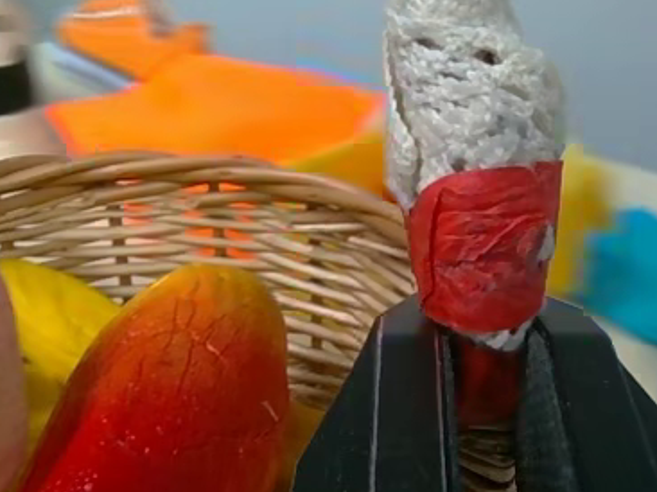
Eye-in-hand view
> If you ran np.flipud on the photo, which side would the red-blushed mango appear on, right or left?
Left
> Should the operator aim the camera further left or right to push the red wrapping out of the frame sooner?
Left
> Looking at a see-through print of this image from the printed side, is the red wrapping to the right or left of the red-blushed mango?
Right
> If a photographer sorted just the red wrapping and the red-blushed mango into near and far layers, would the red wrapping go in the foreground or the background?
The foreground
